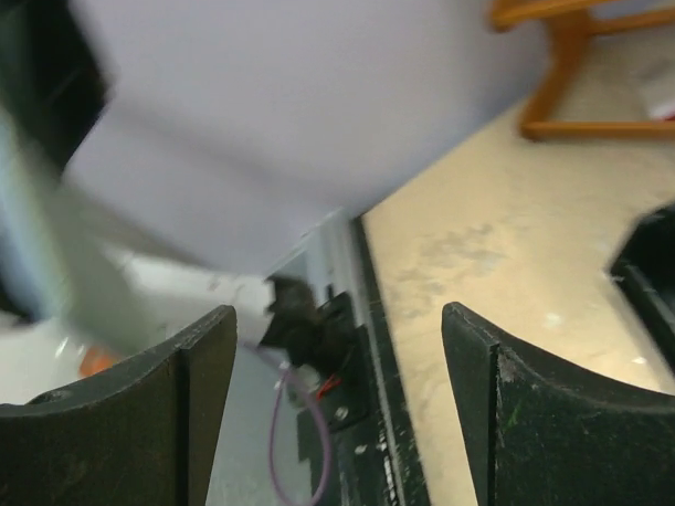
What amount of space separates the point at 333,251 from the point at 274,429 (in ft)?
0.973

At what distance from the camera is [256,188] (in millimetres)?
743

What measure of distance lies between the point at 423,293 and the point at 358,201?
0.269 m

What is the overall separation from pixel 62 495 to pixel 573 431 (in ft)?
0.246

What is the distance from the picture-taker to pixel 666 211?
0.329m

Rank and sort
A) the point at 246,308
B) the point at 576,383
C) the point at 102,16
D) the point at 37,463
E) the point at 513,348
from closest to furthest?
the point at 37,463, the point at 576,383, the point at 513,348, the point at 246,308, the point at 102,16

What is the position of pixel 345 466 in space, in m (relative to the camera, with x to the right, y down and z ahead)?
(0.009, 0.246, 0.491)

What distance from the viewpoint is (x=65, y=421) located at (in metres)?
0.057

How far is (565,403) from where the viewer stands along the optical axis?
0.216 ft

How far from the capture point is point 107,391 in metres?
0.074

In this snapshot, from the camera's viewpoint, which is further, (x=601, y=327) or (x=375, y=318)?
(x=375, y=318)

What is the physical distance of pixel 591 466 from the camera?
0.196ft

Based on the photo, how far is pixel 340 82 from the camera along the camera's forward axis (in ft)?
2.057

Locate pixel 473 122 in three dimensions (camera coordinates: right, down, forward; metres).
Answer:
(0.213, -0.205, 0.682)

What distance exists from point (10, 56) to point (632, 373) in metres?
0.464

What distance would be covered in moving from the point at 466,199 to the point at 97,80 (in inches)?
18.54

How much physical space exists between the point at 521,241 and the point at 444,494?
284 millimetres

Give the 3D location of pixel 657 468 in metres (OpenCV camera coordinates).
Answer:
(0.039, 0.026, 0.051)

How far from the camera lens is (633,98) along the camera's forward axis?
1.627 feet

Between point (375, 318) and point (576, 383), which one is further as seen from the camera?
point (375, 318)

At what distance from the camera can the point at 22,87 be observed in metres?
0.194

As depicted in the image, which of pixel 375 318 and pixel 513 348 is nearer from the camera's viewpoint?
pixel 513 348

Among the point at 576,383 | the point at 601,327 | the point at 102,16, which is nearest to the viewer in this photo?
the point at 576,383
